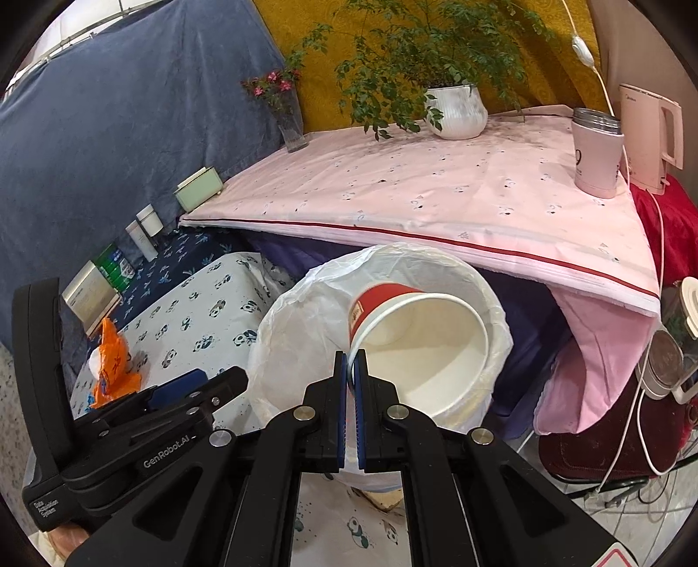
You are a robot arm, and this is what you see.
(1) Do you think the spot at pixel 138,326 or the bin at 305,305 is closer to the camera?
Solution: the bin at 305,305
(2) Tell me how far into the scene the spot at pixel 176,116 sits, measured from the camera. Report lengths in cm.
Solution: 77.0 centimeters
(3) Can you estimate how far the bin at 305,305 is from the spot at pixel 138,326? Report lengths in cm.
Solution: 45.0 centimeters
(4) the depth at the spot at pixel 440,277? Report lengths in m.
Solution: 0.299 meters
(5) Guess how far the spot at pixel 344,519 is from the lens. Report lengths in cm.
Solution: 16.5 centimeters
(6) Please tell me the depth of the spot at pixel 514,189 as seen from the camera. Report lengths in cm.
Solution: 31.4 centimeters
